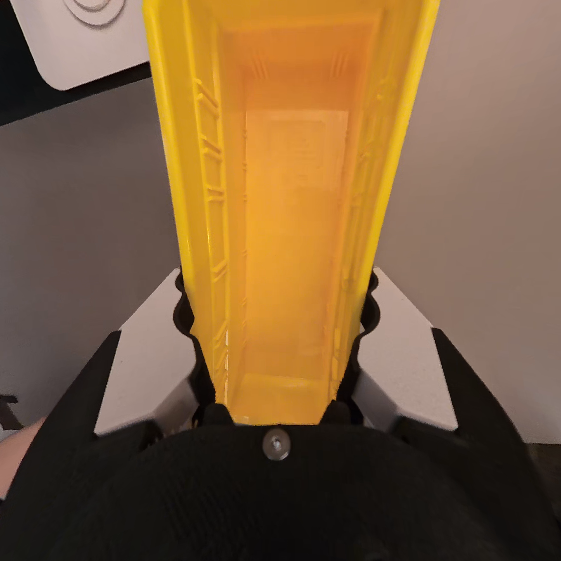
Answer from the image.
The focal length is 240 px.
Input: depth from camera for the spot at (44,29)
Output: ~28.0 cm
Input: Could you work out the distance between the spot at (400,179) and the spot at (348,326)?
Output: ~23.0 cm
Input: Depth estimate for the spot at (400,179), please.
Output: ~27.6 cm
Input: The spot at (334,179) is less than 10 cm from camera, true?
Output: no
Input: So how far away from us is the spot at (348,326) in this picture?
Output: ~12.8 cm
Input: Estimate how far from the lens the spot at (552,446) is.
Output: ~118.4 cm
